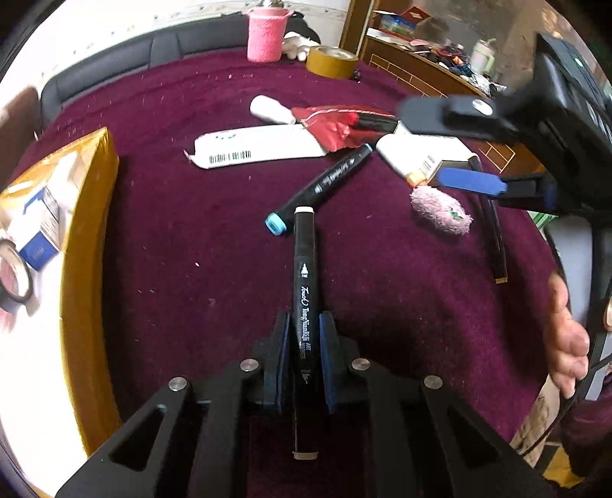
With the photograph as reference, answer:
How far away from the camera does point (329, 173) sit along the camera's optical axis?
0.183m

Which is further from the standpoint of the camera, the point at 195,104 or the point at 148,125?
the point at 195,104

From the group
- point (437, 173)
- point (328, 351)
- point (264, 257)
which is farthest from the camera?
point (437, 173)

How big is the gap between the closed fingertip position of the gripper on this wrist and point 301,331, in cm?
2.1

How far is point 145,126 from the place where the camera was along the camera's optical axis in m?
0.213

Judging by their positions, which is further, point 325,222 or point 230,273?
point 325,222

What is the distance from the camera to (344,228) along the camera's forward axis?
0.175m

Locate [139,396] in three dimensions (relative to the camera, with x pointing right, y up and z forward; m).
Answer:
(-0.095, -0.079, 0.092)

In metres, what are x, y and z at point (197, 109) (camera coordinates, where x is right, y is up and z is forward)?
(-0.142, 0.196, 0.242)

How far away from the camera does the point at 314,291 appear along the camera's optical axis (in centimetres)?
12.3

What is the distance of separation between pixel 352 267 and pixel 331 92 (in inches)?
13.07

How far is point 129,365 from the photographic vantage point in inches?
3.91

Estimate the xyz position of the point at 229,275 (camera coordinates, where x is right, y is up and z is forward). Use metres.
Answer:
(-0.047, -0.011, 0.141)

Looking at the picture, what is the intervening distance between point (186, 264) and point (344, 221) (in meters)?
0.118

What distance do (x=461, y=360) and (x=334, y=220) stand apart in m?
0.146

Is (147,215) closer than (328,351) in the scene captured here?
No

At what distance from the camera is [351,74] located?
382 mm

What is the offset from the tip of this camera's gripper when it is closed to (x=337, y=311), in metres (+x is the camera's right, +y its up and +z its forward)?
(0.020, 0.002, 0.010)

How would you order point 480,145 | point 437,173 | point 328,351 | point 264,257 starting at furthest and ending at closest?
point 480,145
point 437,173
point 264,257
point 328,351

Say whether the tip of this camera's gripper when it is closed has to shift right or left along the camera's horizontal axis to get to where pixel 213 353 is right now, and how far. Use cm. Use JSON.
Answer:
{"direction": "left", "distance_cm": 5.1}

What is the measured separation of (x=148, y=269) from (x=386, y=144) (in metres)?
0.241

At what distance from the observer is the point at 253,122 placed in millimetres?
235

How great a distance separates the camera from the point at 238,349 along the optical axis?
12.0 centimetres

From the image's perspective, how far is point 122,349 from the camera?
0.337 ft

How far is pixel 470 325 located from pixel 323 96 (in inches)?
14.20

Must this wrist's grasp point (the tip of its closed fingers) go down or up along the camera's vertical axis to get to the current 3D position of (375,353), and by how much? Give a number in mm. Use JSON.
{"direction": "down", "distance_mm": 23}

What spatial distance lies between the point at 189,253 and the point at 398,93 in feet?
1.667
